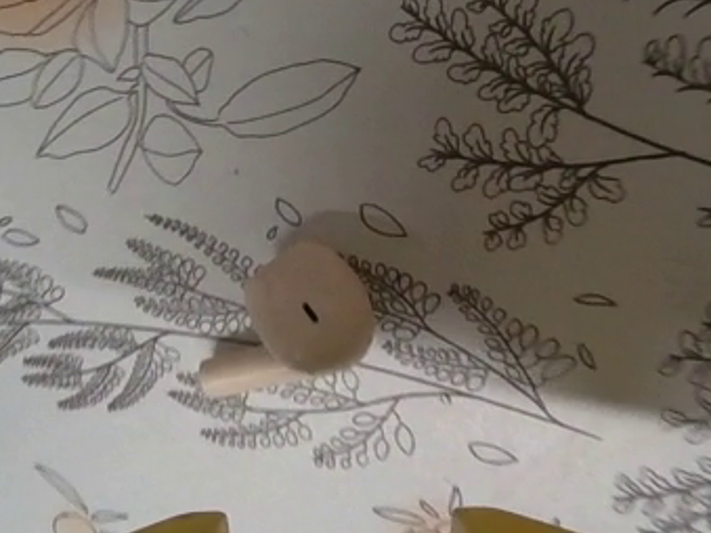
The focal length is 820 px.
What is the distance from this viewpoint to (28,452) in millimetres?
140

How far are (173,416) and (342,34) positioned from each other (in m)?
0.065

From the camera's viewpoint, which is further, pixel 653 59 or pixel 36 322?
pixel 36 322

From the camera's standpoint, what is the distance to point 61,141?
11.8 centimetres

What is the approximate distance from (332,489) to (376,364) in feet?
0.076

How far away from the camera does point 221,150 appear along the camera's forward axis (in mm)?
112

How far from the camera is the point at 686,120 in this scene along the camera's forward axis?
3.81 inches

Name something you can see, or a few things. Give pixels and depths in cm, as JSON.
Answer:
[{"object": "earbud", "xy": [305, 307], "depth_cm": 10.8}]

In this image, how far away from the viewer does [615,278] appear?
0.345ft

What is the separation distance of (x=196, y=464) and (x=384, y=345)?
0.039 m

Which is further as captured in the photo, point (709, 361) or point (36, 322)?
point (36, 322)

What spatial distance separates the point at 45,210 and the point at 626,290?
8.4 cm

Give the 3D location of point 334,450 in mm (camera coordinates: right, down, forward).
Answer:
(-3, 27, 124)

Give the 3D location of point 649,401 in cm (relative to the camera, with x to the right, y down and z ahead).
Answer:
(3.9, 1.8, 11.0)

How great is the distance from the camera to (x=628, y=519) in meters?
0.116

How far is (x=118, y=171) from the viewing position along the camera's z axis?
117mm

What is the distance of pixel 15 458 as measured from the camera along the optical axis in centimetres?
14.1
